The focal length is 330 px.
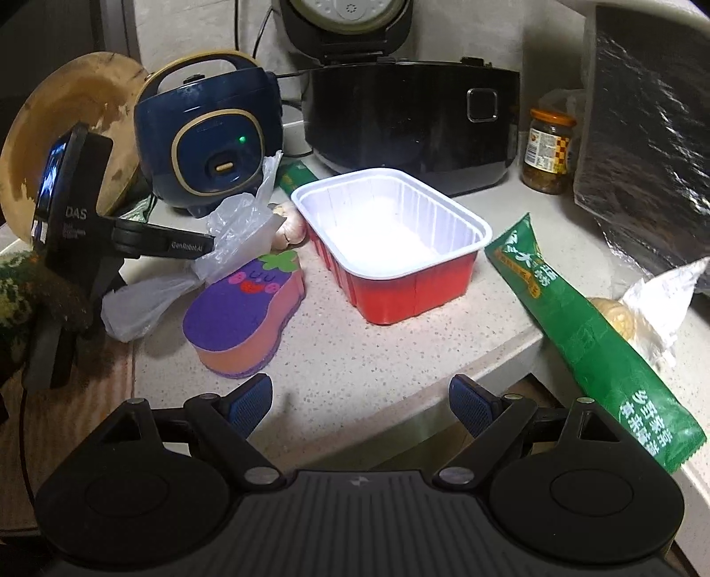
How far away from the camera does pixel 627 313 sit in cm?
17.2

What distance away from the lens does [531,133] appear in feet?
1.197

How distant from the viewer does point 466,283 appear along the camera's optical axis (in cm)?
23.6

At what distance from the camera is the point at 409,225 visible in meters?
0.319

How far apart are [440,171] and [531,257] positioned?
17.0 cm

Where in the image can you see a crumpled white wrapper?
(657,306)

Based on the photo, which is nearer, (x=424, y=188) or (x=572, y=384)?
(x=572, y=384)

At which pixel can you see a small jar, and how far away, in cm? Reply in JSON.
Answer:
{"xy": [548, 151], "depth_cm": 35.4}

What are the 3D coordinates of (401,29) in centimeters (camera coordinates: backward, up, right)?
(-45.9, 50.4, 8.3)

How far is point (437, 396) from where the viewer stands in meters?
0.183

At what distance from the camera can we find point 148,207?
458 mm

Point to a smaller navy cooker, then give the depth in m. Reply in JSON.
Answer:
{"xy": [209, 133], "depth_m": 0.317}

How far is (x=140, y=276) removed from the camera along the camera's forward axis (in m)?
0.311

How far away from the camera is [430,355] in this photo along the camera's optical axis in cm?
20.7

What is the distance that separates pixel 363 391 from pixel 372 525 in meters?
0.147

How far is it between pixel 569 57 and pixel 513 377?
0.490 metres

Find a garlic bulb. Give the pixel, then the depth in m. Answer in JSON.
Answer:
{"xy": [289, 231], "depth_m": 0.301}

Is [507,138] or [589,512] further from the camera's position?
[507,138]

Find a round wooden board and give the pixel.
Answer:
[59,100]

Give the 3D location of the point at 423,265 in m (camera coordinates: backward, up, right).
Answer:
(-0.195, 0.021, 0.039)

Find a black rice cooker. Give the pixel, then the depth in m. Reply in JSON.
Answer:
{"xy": [413, 120], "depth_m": 0.309}

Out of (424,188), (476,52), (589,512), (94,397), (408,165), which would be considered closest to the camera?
(589,512)

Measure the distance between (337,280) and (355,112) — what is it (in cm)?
21.3
